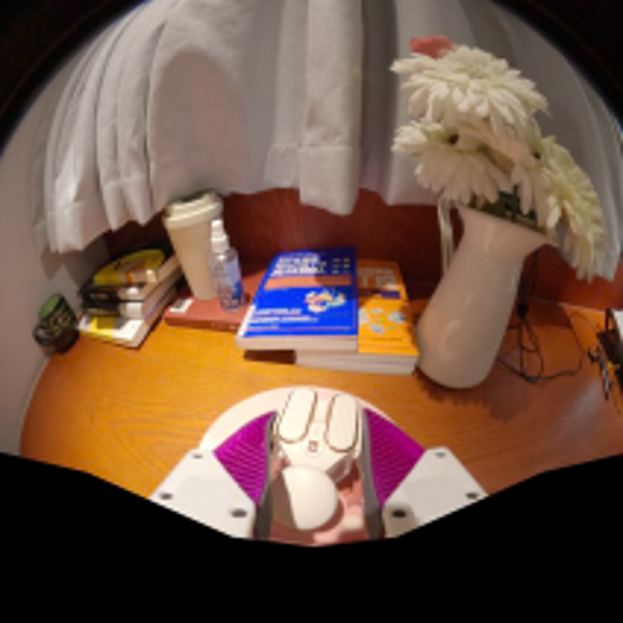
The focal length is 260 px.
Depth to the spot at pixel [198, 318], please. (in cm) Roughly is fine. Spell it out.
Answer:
thirty-seven centimetres
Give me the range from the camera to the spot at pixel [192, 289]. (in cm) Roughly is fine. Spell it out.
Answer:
thirty-nine centimetres
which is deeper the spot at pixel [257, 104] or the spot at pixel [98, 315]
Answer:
the spot at pixel [98, 315]
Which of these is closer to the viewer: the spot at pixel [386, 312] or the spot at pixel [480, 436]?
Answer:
the spot at pixel [480, 436]
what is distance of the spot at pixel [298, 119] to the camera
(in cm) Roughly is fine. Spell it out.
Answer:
twenty-nine centimetres
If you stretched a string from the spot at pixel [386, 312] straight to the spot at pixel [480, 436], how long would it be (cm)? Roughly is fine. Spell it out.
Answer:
twenty-one centimetres
